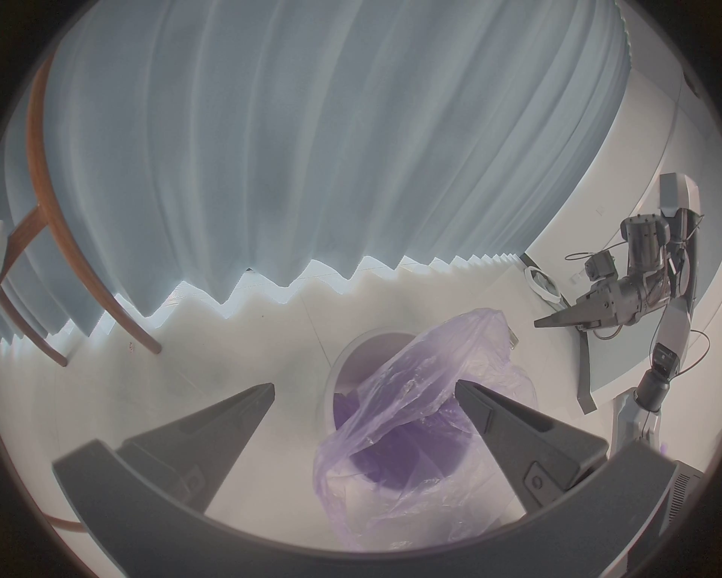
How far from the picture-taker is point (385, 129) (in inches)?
13.26

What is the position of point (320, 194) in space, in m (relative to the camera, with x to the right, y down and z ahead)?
(-0.088, -0.217, 0.412)

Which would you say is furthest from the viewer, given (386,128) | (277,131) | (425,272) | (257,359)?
(425,272)

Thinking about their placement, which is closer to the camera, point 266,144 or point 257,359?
point 266,144

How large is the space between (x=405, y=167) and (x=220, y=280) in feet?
1.575

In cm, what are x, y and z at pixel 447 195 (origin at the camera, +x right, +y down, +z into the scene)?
(30.9, -33.0, 60.8)

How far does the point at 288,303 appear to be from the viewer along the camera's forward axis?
20.76 inches

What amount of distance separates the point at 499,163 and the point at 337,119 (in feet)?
1.896

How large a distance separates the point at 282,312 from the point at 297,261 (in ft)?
0.471

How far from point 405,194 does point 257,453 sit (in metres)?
0.749

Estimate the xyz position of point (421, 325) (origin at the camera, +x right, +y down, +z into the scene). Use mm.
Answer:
(210, 123, 640)

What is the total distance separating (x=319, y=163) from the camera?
327mm

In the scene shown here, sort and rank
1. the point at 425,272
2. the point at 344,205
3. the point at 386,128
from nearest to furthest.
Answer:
the point at 386,128 → the point at 344,205 → the point at 425,272

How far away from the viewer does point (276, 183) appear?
1.059ft

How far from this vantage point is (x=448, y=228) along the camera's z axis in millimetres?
700

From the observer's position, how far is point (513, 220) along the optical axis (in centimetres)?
93.9

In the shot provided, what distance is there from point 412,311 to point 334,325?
291mm

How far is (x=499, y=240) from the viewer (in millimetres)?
1096

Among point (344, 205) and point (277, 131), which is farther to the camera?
point (344, 205)

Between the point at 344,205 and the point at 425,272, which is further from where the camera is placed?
the point at 425,272

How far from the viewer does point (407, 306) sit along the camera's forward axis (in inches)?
26.66

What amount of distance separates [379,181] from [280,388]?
0.510 meters

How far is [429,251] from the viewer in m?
0.787
